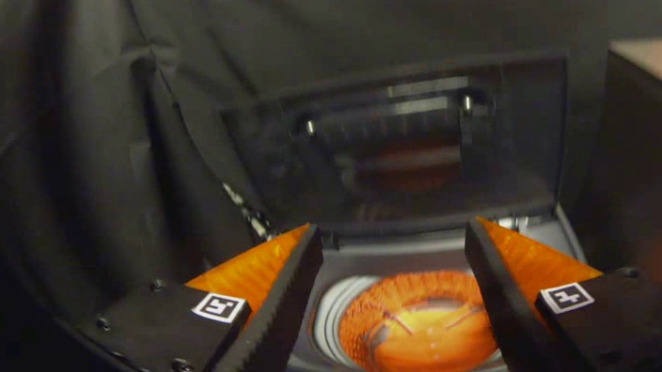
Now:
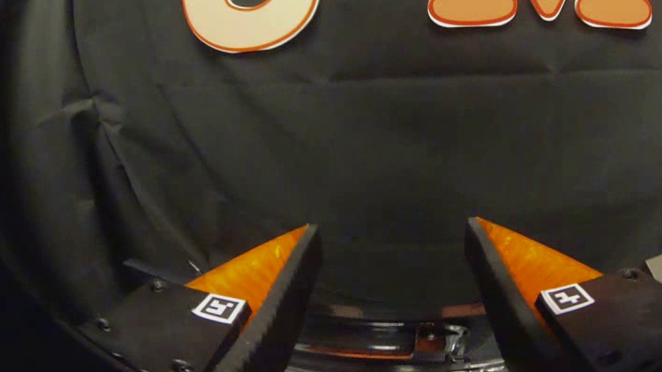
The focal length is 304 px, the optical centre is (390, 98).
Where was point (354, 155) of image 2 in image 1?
[388, 50]
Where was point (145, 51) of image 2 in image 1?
[195, 1]
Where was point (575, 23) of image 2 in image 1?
out of view
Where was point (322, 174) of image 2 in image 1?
[363, 72]
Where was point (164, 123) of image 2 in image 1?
[215, 60]
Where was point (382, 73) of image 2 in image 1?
out of view
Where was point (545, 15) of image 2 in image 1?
out of view
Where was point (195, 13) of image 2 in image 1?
out of view
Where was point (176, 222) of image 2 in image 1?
[227, 155]
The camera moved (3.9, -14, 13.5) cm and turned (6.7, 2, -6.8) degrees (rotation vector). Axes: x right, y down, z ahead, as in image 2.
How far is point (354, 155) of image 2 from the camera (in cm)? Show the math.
Match in image 1: (388, 50)
Lens distortion: too large to triangulate
Depth ≈ 45.5 cm
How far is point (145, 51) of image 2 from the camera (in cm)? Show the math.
Match in image 1: (195, 1)
Lens distortion: too large to triangulate
Depth ≈ 44.1 cm
